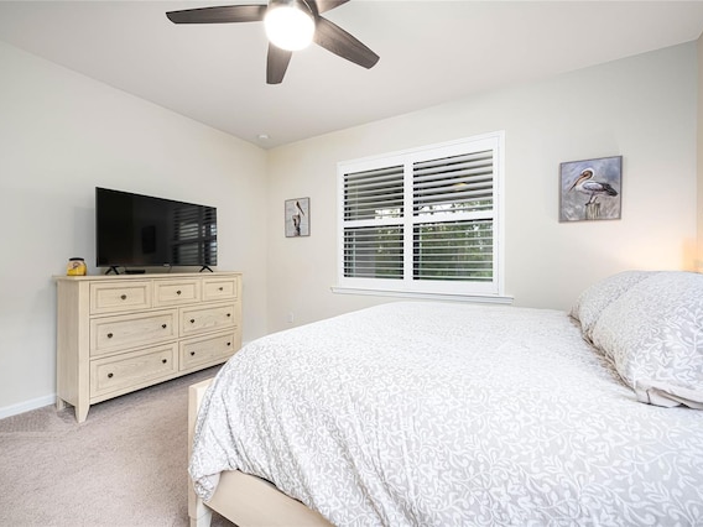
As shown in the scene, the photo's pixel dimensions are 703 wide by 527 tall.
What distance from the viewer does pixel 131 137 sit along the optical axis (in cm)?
276

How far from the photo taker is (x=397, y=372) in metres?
0.93

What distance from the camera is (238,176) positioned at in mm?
3755

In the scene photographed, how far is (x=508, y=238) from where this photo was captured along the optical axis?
2.75 meters

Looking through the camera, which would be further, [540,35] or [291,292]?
[291,292]

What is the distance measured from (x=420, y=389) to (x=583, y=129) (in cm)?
266

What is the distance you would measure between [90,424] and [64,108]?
2337 mm

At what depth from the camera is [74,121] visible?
242 cm

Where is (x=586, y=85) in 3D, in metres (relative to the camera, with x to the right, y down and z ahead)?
(1.78, -1.36, 2.47)

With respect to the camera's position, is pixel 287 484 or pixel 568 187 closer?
pixel 287 484

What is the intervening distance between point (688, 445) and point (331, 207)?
3.32 m

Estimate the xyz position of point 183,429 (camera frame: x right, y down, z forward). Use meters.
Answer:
(-1.08, 1.07, 2.00)

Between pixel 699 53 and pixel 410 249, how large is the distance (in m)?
2.35

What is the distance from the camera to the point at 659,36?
214 cm

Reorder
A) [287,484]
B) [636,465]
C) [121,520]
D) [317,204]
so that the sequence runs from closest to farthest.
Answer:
1. [636,465]
2. [287,484]
3. [121,520]
4. [317,204]

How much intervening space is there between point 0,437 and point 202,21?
106 inches

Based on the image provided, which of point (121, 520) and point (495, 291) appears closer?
point (121, 520)

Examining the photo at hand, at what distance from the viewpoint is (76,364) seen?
2061 mm

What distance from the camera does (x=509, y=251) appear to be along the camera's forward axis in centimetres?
275

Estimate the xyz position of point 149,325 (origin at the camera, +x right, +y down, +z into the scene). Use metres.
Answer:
(-1.58, 0.49, 2.41)

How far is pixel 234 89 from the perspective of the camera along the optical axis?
8.78ft

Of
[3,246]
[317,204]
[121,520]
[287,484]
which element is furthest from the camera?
[317,204]

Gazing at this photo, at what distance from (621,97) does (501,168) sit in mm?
879
